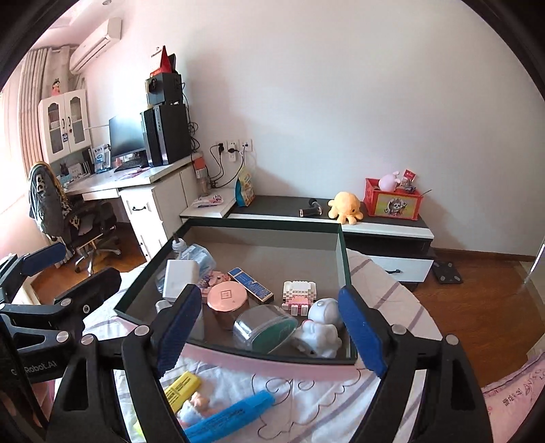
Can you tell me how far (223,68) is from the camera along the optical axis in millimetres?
1007

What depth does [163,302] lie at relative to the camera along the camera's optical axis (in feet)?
0.709

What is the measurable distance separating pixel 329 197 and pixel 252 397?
1298 mm

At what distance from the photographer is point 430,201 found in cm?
113.1

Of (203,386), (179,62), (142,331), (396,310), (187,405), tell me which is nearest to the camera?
(142,331)

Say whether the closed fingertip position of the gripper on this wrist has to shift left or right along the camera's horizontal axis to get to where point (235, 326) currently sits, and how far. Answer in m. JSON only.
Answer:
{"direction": "left", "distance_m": 0.035}

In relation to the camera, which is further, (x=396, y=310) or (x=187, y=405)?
(x=396, y=310)

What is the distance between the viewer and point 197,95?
1132 mm

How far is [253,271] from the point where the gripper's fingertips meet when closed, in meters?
0.205

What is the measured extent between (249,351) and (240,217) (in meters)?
1.032

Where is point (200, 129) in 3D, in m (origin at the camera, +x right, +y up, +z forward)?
(-0.463, 0.713, 1.261)

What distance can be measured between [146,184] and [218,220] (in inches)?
33.50

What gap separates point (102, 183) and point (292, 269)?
4.703ft

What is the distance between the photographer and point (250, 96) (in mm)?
1089

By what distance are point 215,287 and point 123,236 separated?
2176 mm

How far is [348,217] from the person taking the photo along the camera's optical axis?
3.412 ft

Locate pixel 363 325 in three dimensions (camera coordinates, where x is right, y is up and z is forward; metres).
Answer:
(0.040, -0.038, 0.076)

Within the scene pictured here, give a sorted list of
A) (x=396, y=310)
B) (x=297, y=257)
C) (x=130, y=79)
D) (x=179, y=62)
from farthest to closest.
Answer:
(x=130, y=79) → (x=179, y=62) → (x=297, y=257) → (x=396, y=310)

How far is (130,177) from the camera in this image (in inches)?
39.12

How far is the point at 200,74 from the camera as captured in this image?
1.048 meters

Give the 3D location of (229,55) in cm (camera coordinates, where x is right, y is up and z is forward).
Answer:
(-24.8, 112.4, 95.2)

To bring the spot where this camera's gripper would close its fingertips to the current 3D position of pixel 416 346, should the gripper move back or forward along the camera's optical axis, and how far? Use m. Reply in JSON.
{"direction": "back", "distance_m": 0.073}

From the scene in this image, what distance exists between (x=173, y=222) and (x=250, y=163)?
2.012 feet

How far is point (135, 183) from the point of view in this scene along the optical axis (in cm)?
94.5

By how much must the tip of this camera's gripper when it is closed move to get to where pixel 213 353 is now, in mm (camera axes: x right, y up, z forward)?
(-54, -80, 46)

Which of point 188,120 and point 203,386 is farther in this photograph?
point 188,120
